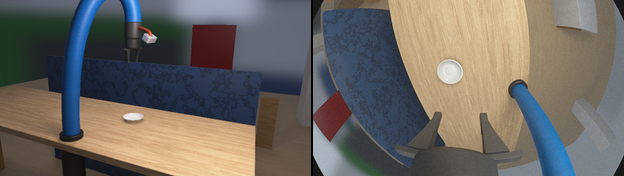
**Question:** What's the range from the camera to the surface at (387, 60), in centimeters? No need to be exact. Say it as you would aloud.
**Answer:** Fifty-nine centimetres.

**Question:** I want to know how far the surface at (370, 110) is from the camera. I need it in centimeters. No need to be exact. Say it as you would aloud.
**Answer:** Forty centimetres.

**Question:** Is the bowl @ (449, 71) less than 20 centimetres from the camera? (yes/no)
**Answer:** No.

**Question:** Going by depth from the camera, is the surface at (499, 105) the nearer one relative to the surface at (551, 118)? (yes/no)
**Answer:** Yes.

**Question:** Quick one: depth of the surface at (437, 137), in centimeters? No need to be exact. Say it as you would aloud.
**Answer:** One hundred nineteen centimetres.

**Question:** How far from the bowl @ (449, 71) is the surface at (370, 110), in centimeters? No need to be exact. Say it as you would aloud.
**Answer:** Fifty-two centimetres.

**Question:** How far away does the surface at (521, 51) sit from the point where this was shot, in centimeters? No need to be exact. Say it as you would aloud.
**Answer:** Thirty-five centimetres.

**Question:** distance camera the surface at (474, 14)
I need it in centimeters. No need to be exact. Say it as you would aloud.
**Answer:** Twenty-nine centimetres.

